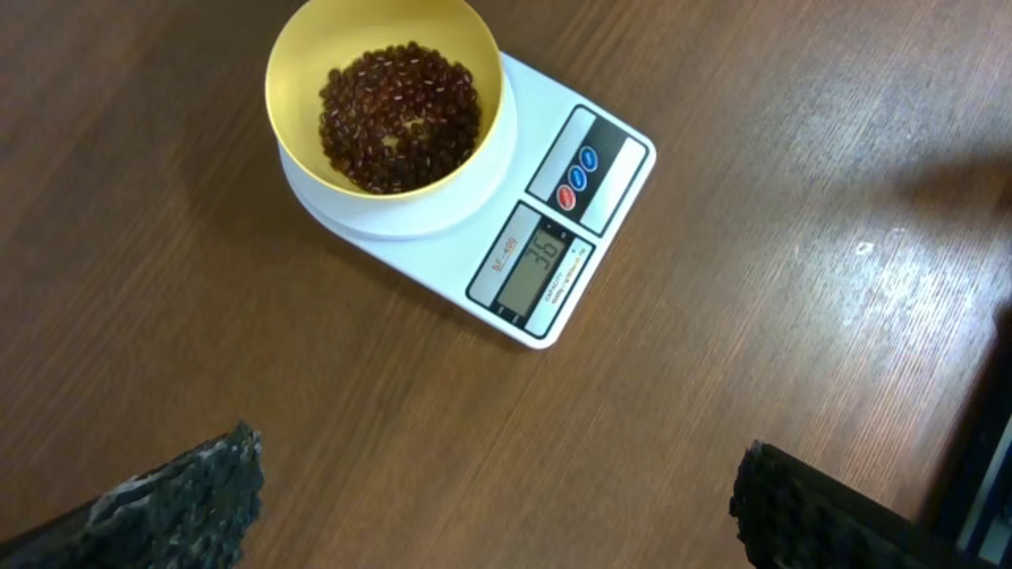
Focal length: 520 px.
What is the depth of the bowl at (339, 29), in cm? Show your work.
True size ≈ 11.8 cm
Edge pixels: (266, 100), (500, 100)
Apparent size = 500 - 266 = 234 px
Depth = focal length × true size / apparent size = 520 × 11.8 / 234 = 26.2 cm
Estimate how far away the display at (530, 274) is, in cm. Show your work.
True size ≈ 5.1 cm
Edge pixels: (511, 309), (552, 236)
Apparent size = √((552 - 511)² + (309 - 236)²) = 84 px
Depth = focal length × true size / apparent size = 520 × 5.1 / 84 = 31.6 cm
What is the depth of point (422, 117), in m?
0.292
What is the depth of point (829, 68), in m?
0.355
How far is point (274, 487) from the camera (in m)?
0.311
